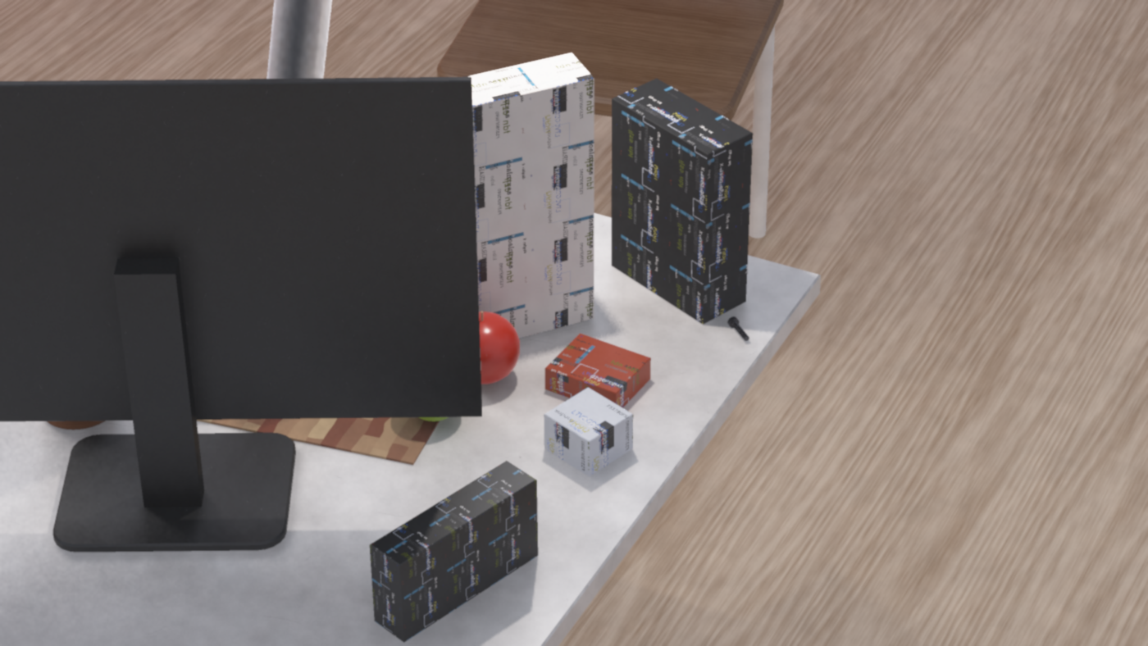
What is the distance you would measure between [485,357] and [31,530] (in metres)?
0.475

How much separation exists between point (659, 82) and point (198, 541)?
0.695 m

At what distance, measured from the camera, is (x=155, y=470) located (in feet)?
8.164

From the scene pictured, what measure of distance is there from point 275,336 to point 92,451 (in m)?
0.274

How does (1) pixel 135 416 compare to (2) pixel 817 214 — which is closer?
(1) pixel 135 416

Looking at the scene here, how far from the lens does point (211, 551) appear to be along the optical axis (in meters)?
2.478

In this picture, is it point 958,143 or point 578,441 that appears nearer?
point 578,441

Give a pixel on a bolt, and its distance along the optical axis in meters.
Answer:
(735, 325), 2.754 meters

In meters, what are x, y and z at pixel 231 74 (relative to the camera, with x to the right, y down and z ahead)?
(-0.610, -0.443, 4.704)

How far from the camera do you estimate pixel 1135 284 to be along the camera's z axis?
4.165 metres

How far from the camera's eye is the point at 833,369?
156.96 inches

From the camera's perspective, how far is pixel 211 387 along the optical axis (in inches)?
97.05

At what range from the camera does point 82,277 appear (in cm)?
239.0

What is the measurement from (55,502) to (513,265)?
51.7 cm

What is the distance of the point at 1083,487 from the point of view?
375.7cm

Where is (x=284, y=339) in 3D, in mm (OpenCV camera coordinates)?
(-266, 15, 2434)

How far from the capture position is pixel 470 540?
2381 millimetres

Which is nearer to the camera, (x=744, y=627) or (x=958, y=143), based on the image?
(x=744, y=627)
